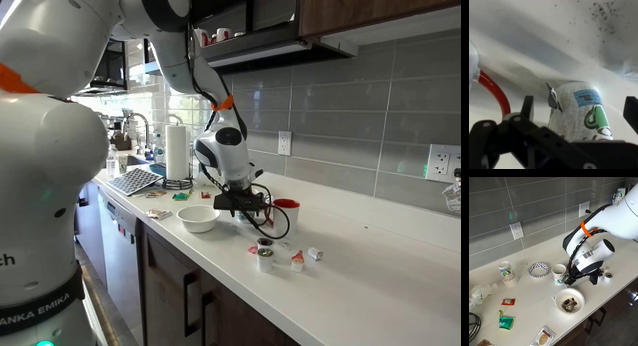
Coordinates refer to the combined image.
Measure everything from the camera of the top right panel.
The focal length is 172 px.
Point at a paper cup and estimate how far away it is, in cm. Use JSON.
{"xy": [575, 115], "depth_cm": 17.5}
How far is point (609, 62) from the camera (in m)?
0.175
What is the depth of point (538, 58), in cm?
17.9
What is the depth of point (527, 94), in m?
0.233
